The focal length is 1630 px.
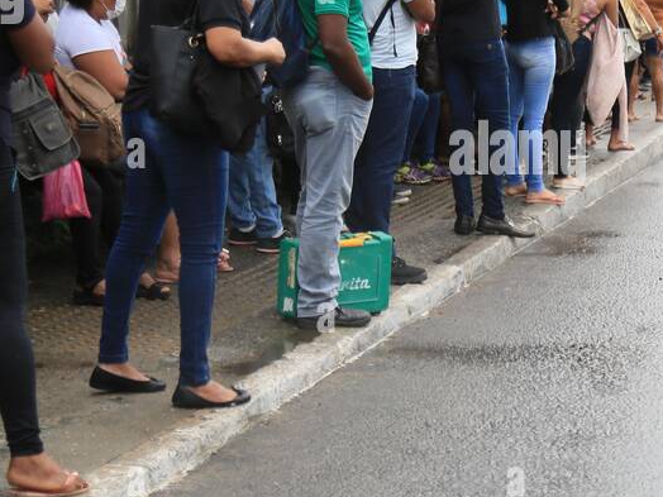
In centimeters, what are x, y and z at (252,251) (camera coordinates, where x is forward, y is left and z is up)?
(985, 47, -1)

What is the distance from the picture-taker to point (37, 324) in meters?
7.87

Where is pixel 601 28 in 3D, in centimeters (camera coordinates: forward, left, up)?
(1278, -213, 175)

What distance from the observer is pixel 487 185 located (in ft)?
33.2

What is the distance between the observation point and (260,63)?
6.13m

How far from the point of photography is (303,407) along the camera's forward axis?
661cm

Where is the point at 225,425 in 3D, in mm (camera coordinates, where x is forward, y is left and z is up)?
(6110, 384, -651)

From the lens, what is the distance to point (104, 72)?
8.19m

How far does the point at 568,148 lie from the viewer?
42.0 feet

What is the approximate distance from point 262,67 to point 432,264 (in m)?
3.14

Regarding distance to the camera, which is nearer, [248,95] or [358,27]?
[248,95]

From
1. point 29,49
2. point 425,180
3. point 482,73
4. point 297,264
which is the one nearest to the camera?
point 29,49

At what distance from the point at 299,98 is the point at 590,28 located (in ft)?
18.5

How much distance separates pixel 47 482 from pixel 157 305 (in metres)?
3.14

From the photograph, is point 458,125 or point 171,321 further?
point 458,125

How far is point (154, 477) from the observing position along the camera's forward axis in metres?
5.55

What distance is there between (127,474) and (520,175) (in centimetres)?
663

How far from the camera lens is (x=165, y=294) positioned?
8533mm

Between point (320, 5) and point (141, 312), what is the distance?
6.25 ft

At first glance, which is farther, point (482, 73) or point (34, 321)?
point (482, 73)

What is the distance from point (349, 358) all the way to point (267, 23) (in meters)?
1.54

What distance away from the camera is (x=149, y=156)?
6168 millimetres

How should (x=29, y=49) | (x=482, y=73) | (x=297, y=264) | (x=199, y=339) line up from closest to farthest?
(x=29, y=49), (x=199, y=339), (x=297, y=264), (x=482, y=73)
